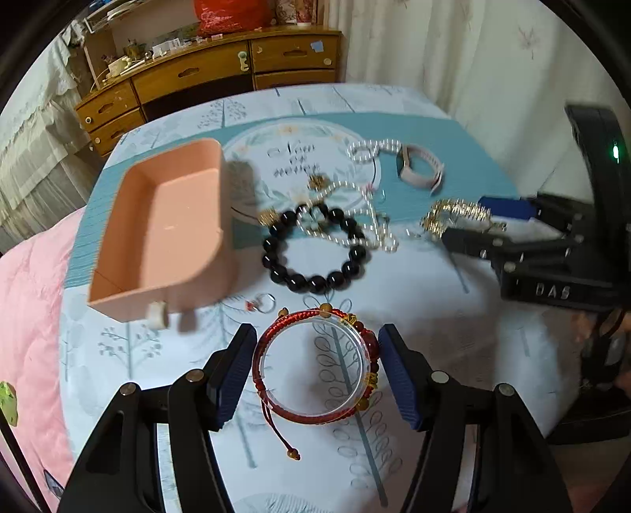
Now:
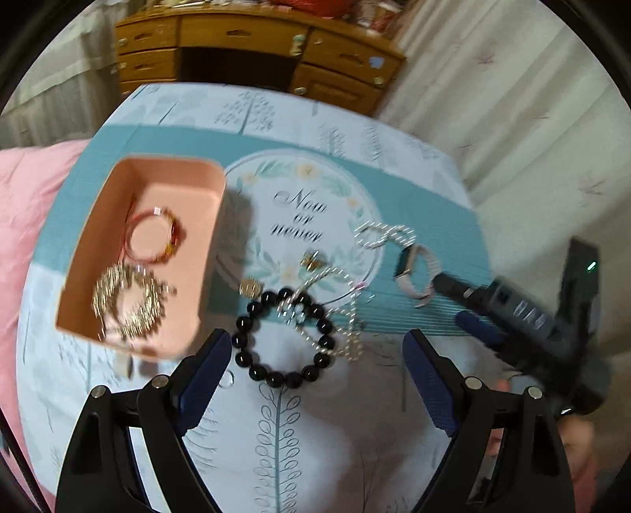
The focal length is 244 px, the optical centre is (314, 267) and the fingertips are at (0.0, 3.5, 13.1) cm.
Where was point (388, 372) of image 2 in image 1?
[432, 256]
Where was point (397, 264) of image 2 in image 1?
[397, 166]
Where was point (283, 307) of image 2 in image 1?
[303, 217]
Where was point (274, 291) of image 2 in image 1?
[291, 210]
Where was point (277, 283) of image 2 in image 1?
[291, 207]
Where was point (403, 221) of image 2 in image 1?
[387, 136]
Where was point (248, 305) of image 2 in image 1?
[269, 228]
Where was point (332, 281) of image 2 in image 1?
[342, 193]
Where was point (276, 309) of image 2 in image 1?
[297, 223]
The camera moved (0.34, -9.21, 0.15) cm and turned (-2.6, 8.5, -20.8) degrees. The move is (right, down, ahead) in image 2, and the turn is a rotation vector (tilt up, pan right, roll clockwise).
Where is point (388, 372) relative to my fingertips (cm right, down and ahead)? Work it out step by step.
Match in image 1: (432, 256)
Lens distortion: too large to triangulate
Depth ~ 22.1 cm
Right of the camera ~ 7.5 cm
Down from the camera ~ 10.5 cm
Offset = (right, down, depth) - fingertips = (7.5, 10.5, 22.1) - (0.0, 3.5, 13.1) = (7.5, 7.0, 9.0) cm
Between the fingers? no
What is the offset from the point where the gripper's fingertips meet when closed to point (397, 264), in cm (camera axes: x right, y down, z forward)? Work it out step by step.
Match in image 1: (397, 166)
Lens distortion: too large to triangulate
Depth ~ 26.9 cm
Right of the camera ~ 9.6 cm
Down from the camera ~ -0.4 cm
Offset = (right, down, depth) - fingertips = (9.6, -0.4, 26.9) - (0.0, 3.5, 13.1) = (9.6, -3.9, 13.8) cm
Between the fingers? no
